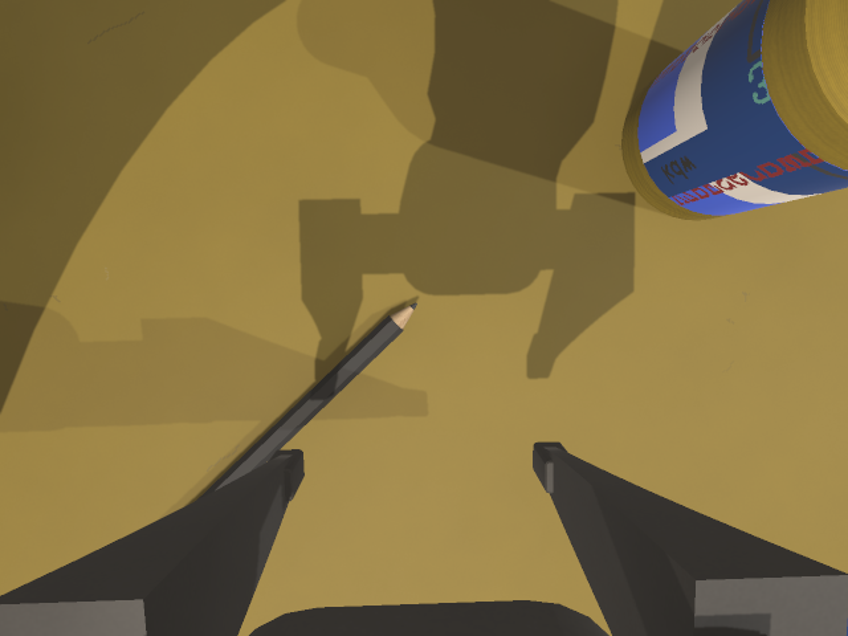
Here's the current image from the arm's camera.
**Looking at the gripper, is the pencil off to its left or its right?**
left

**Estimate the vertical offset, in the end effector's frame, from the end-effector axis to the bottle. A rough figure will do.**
up by 4 inches

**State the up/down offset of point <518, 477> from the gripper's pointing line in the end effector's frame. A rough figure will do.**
down by 1 inch

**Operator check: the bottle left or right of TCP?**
right

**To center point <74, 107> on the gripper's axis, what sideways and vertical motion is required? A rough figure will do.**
left by 5 inches; up by 5 inches

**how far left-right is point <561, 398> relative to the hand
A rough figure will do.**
right by 2 inches

